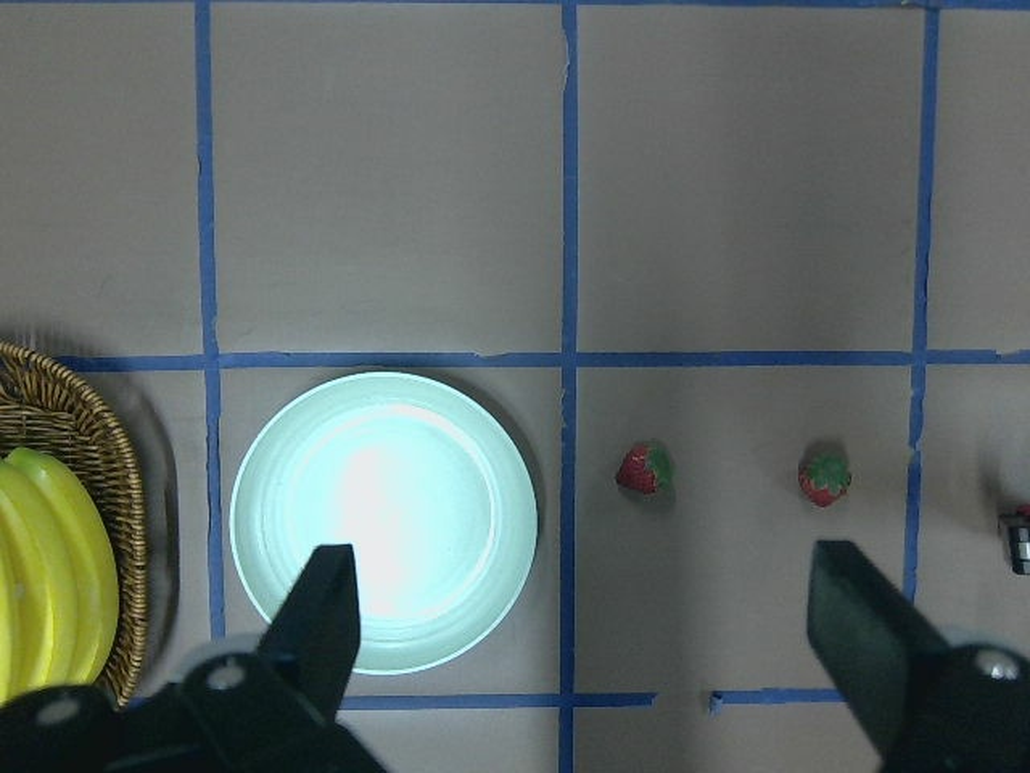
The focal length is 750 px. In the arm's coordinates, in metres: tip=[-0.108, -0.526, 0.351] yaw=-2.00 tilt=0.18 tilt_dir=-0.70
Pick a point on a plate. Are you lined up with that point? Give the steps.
Plate: pixel (391, 466)
Spot straight below the gripper: (533, 421)
Error right in the picture ~ -0.095 m
Error up in the picture ~ -0.028 m
Picture right, in the arm's axes = (cos(yaw), sin(yaw)) = (cos(-2.00), sin(-2.00)) = (-0.416, -0.909)
Picture up, in the arm's axes = (-sin(yaw), cos(yaw)) = (0.909, -0.416)
Move = error right * picture right + error up * picture up = -0.095 * (-0.416, -0.909) + (-0.028) * (0.909, -0.416) = (0.014, 0.098) m
New position = tip + move = (-0.108, -0.526) + (0.014, 0.098) = (-0.094, -0.428) m
Distance to move = sqrt(0.014**2 + 0.098**2) = 0.099 m
Lined up (within 0.02 m)? 0.099 >= 0.02, so no
